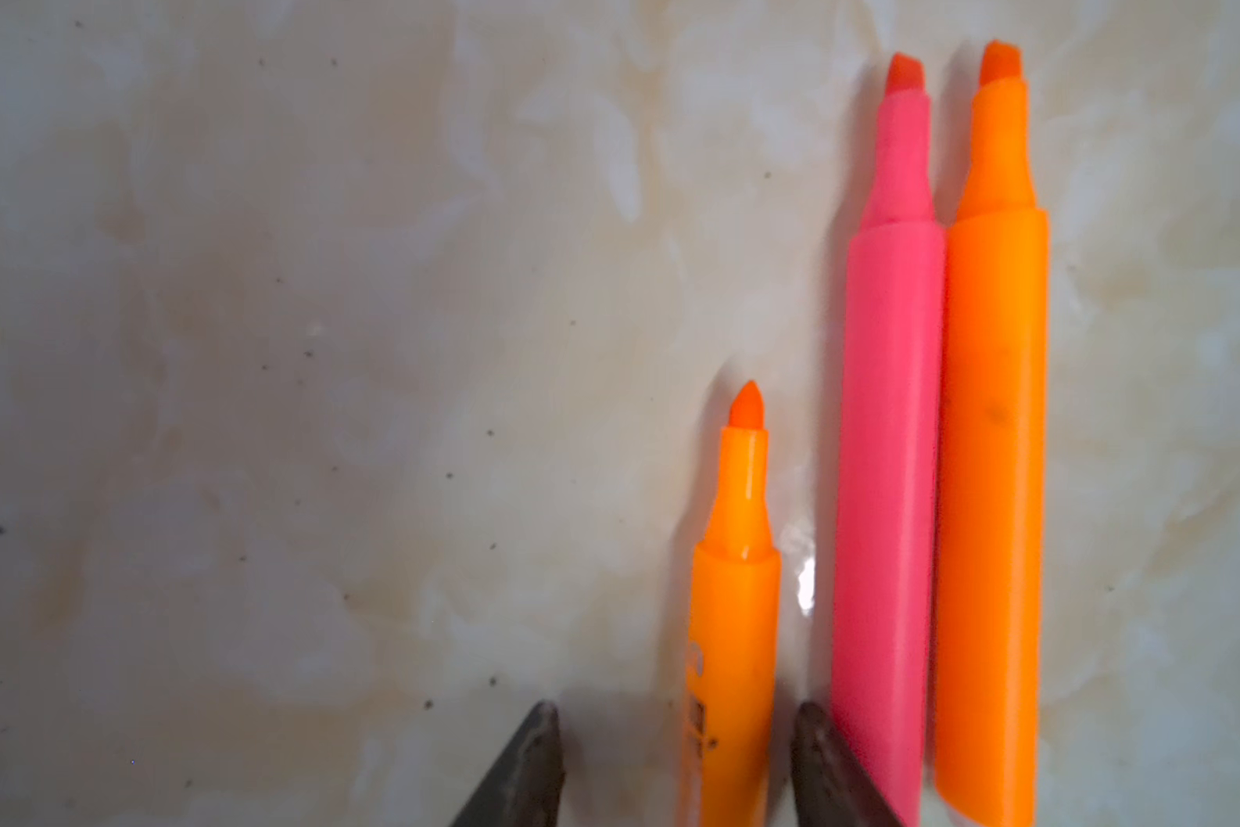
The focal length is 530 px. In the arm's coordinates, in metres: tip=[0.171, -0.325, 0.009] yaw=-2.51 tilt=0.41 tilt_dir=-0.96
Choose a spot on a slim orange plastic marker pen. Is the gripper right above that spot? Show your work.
Slim orange plastic marker pen: at (736, 614)
Where the gripper would land: (670, 736)
Offset right in the image ≈ 0.011 m
Offset up in the image ≈ 0.025 m
Image right, in the arm's axes = (cos(yaw), sin(yaw)) = (cos(-2.51), sin(-2.51)) = (-0.807, -0.590)
Image up, in the arm's axes = (-sin(yaw), cos(yaw)) = (0.590, -0.807)
Move = offset right × image right + offset up × image up = 0.011 × (-0.807, -0.590) + 0.025 × (0.590, -0.807) = (0.006, -0.027) m
New position = tip + move = (0.171, -0.325) + (0.006, -0.027) = (0.177, -0.352) m
Distance to move = √(0.006² + (-0.027)²) = 0.028 m
Lined up (within 0.02 m)? 0.028 ≥ 0.02, so no
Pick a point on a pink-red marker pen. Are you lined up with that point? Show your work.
Pink-red marker pen: at (886, 493)
Where the gripper would land: (670, 736)
Offset right in the image ≈ 0.036 m
Offset up in the image ≈ 0.042 m
Image right, in the arm's axes = (cos(yaw), sin(yaw)) = (cos(-2.51), sin(-2.51)) = (-0.807, -0.590)
Image up, in the arm's axes = (-sin(yaw), cos(yaw)) = (0.590, -0.807)
Move = offset right × image right + offset up × image up = 0.036 × (-0.807, -0.590) + 0.042 × (0.590, -0.807) = (-0.004, -0.055) m
New position = tip + move = (0.171, -0.325) + (-0.004, -0.055) = (0.167, -0.380) m
Distance to move = √((-0.004)² + (-0.055)²) = 0.055 m
Lined up (within 0.02 m)? 0.055 ≥ 0.02, so no
